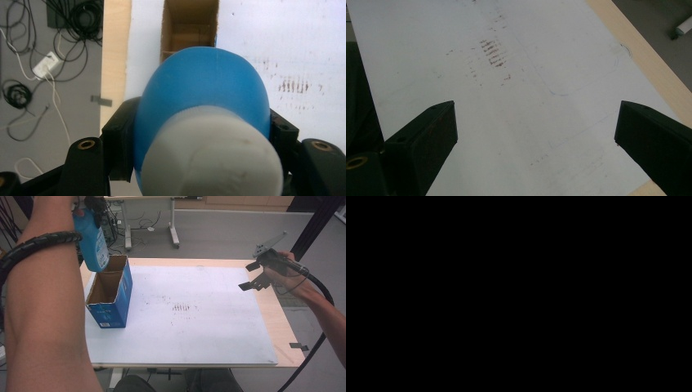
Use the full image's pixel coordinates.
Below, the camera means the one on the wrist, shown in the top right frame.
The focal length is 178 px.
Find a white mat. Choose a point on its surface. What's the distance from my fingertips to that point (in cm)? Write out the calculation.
Where the fingertips would meet: at (532, 108), depth ≈ 11.2 cm
White mat: at (530, 122), depth ≈ 32.5 cm
Forward = object depth − fingertip depth = 32.5 − 11.2 = 21.3 cm
Right of the fingertips ≈ 1.2 cm
Down from the fingertips ≈ 3.9 cm
Distance = √(forward² + right² + down²) = √(21.3² + 1.2² + 3.9²) = 21.7 cm
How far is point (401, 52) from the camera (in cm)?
35.6
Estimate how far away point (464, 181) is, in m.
0.286
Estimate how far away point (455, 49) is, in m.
0.366
